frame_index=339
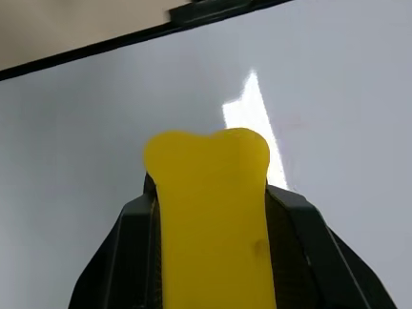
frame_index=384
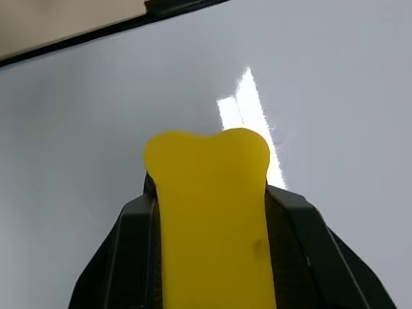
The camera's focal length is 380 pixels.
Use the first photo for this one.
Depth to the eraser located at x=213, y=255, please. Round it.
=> About 3 in from the camera.
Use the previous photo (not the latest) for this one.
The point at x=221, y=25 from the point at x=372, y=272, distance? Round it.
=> ~4 in
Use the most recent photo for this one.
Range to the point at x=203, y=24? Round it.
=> Roughly 5 in.
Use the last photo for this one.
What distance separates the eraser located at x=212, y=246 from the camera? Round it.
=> 3 in or so.
